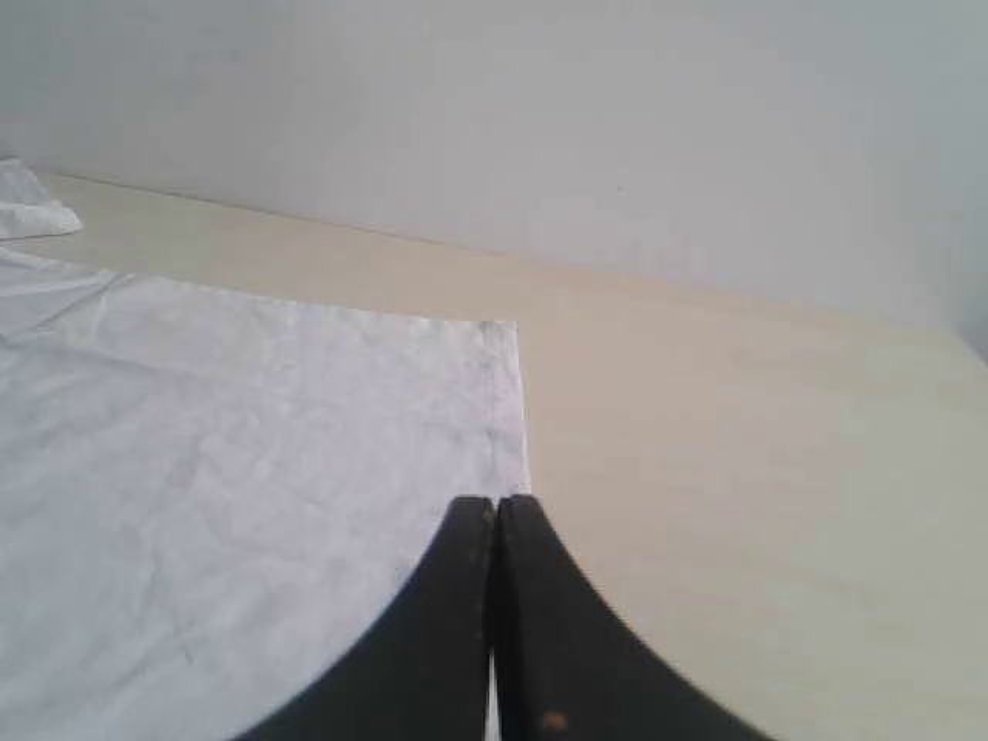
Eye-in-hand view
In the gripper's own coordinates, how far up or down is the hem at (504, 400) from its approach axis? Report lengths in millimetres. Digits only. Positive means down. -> 124
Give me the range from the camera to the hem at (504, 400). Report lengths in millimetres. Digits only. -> 466
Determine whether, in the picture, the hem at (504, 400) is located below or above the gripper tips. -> above
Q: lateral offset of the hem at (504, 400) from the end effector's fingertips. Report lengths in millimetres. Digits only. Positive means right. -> 9
